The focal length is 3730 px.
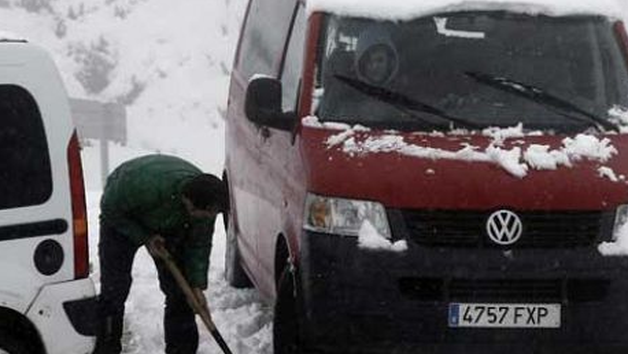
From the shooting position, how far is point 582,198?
53.9 ft

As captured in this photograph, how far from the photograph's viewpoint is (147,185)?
1698 cm

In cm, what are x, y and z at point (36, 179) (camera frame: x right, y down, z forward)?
(-113, 1, 1517)

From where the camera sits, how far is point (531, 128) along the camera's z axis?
56.7ft

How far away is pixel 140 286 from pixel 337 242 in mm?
6086

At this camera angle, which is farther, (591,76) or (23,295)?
(591,76)

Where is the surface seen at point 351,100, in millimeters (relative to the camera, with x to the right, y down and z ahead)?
(177, -357, 17506)

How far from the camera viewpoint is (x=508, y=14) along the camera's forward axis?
17973 millimetres

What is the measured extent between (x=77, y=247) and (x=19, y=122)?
2.27 ft

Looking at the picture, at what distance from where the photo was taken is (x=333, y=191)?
16534 millimetres

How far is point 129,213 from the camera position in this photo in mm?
17223

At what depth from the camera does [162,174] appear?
17.0 metres

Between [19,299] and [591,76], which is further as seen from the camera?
[591,76]

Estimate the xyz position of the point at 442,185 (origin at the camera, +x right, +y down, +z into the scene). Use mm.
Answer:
(561, 39, 16354)

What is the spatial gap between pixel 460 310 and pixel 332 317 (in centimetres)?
56

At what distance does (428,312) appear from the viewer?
16.3 meters

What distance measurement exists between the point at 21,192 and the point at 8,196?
68 millimetres

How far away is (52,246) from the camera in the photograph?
15344 millimetres

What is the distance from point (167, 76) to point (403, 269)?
58800 mm

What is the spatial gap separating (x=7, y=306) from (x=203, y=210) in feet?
5.44
